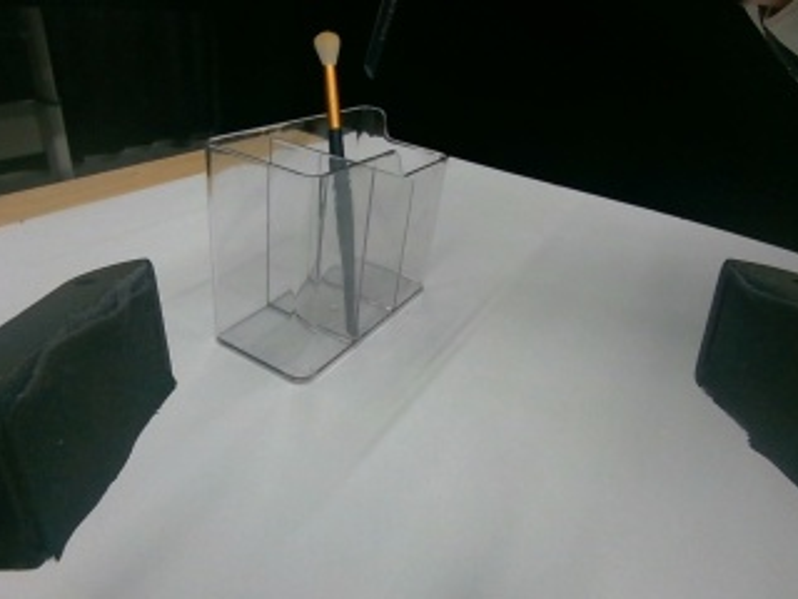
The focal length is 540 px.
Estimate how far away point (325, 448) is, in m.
0.224
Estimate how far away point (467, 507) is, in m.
0.207
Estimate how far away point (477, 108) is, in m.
0.842
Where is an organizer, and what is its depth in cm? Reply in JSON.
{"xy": [320, 250], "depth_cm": 22.8}
